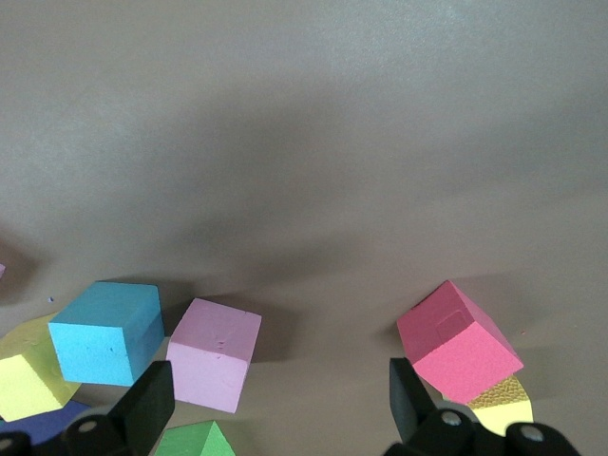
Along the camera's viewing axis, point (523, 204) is 0.28 metres out.
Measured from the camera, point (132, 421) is 0.11 metres away.
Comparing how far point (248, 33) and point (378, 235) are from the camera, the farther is point (378, 235).
